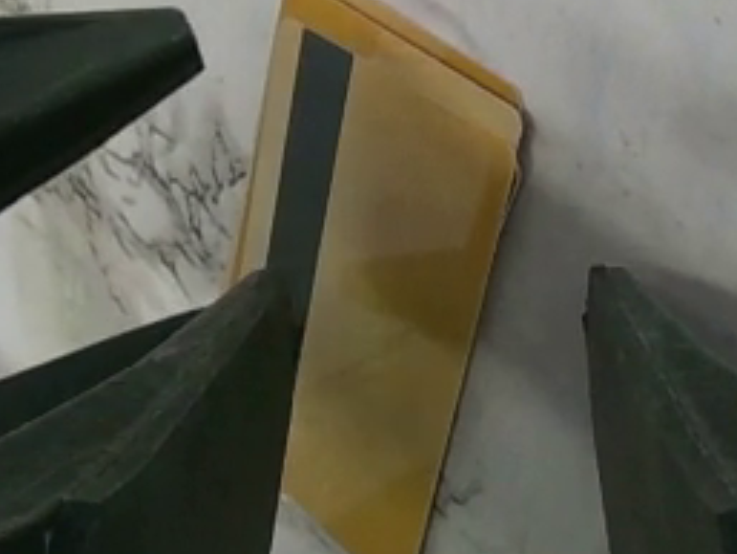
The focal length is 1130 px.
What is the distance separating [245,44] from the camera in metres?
0.201

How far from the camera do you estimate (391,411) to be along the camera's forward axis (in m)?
0.191

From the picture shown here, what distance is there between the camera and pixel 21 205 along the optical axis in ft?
0.924

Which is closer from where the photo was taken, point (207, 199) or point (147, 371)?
point (147, 371)

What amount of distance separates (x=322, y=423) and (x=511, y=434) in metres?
0.045

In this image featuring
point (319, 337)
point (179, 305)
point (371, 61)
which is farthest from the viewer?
point (179, 305)

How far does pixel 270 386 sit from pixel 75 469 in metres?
0.050

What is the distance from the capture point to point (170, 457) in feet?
0.313

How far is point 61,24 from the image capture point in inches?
5.82

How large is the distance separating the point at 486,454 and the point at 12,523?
11.3 centimetres

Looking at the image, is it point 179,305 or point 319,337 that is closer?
point 319,337

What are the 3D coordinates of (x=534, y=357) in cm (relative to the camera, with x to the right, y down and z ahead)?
(2.4, 1.1, 16.5)

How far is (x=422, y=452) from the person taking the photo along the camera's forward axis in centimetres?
18.7

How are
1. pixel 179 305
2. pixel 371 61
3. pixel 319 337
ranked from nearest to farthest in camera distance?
pixel 371 61 < pixel 319 337 < pixel 179 305

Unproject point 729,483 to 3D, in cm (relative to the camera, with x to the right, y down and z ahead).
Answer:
(2.5, 1.4, 7.7)

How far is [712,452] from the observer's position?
8.4cm

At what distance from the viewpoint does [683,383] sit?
3.89 inches

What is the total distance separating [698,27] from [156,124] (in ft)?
0.415

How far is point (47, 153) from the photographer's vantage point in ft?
0.436

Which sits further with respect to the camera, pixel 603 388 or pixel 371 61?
pixel 371 61

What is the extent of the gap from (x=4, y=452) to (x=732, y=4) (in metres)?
0.091

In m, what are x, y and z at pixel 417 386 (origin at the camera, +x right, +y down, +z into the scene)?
(0.008, 0.017, 0.184)

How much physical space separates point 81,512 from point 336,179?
0.115 metres
